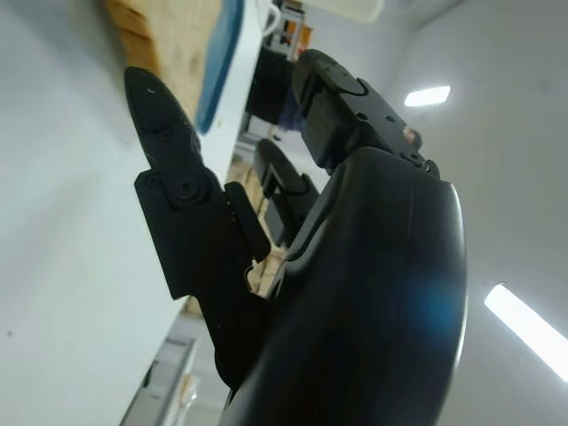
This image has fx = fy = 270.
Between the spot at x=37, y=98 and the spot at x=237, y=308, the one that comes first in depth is the spot at x=237, y=308.
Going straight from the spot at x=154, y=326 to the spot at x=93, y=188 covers 0.348 m.
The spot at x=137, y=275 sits 0.290 m from the camera.
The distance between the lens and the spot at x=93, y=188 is 0.169 m.
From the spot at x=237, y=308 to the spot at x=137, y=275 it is 0.265 m.
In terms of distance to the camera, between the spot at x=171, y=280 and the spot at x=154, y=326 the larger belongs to the spot at x=154, y=326.
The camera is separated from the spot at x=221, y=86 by 0.331 m.
